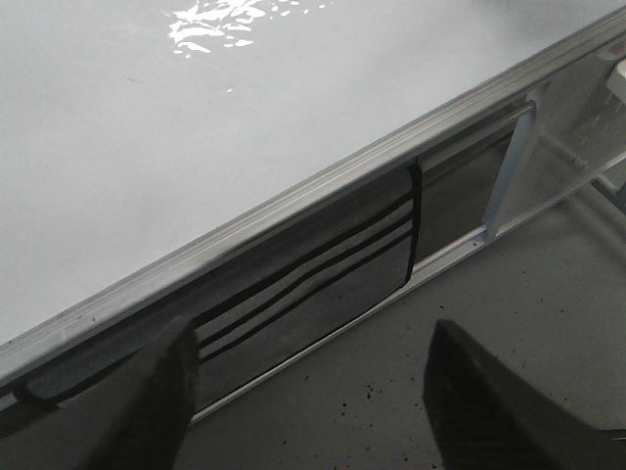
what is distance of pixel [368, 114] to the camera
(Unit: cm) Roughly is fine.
around 33 centimetres

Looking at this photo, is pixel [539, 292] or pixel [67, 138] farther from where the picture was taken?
pixel [539, 292]

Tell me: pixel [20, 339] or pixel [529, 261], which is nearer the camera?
pixel [20, 339]

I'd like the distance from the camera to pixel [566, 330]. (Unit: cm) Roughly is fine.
around 106 centimetres

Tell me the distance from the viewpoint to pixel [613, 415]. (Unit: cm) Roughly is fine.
around 96 centimetres

